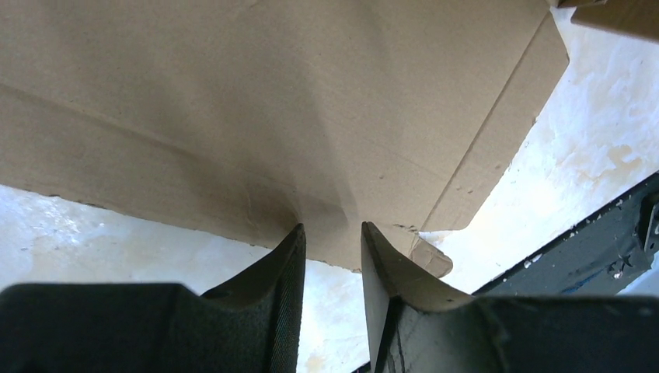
Measure the gap from the fingertips to the plain brown corrugated paper box at (234, 120).
[A] 0.063 m
[B] 0.134 m
[C] 0.092 m
A
